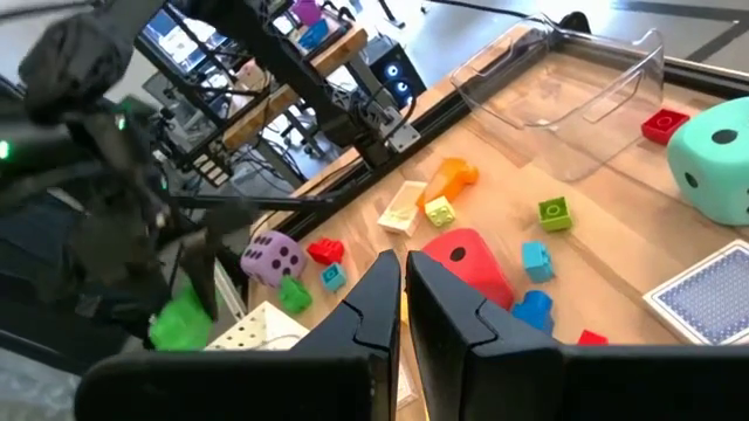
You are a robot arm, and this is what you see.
the playing card at <700, 302> approach depth from the gripper tips: 16.2 cm
depth reading for the light blue block at <536, 257>: 39.7 cm
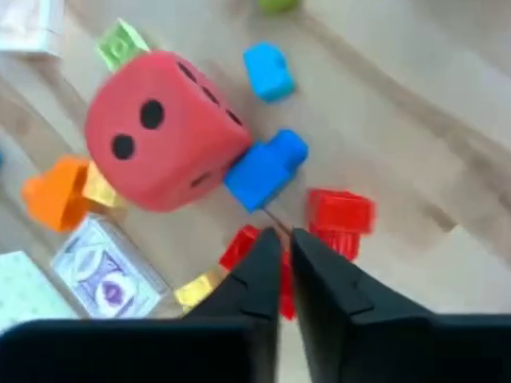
the small red plastic block at <244, 237> approach depth from the gripper tips: 11.4 cm
depth reading for the red die at <168, 136>: 20.1 cm
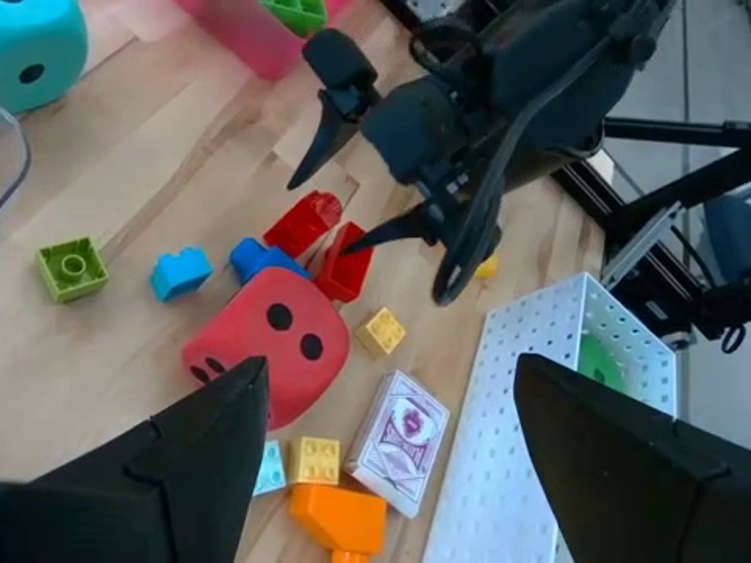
the red die at <277, 322> approach depth from the gripper tips: 18.9 cm
depth reading for the red block at <312, 216>: 38.7 cm
